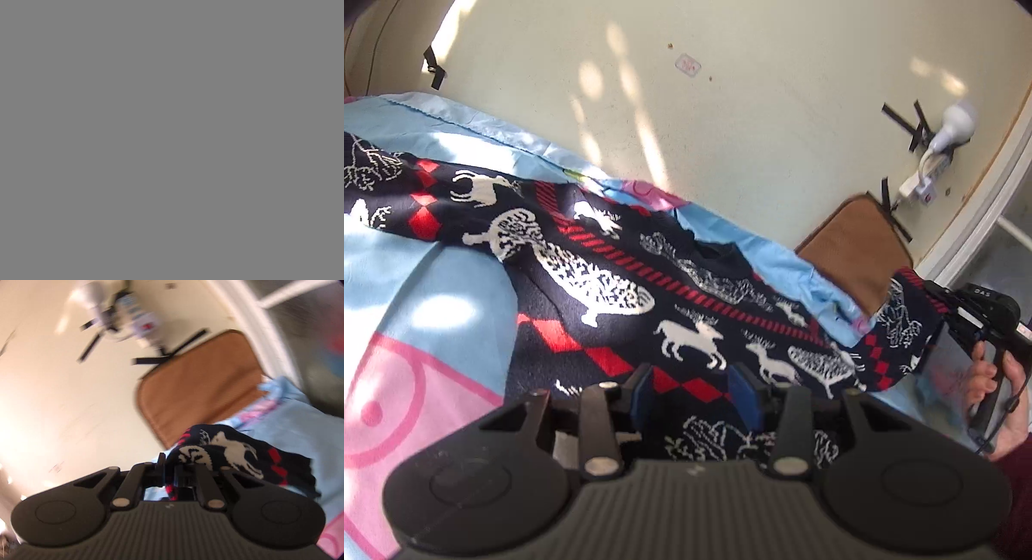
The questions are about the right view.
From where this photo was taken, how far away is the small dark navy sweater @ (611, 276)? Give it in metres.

0.205 metres, roughly.

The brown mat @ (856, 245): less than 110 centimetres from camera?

yep

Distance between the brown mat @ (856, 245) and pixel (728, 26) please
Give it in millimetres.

approx 428 millimetres

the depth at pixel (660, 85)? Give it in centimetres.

Depth: 33.9 centimetres.

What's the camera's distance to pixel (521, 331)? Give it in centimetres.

Approximately 13.2 centimetres.

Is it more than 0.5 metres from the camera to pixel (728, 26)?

nope

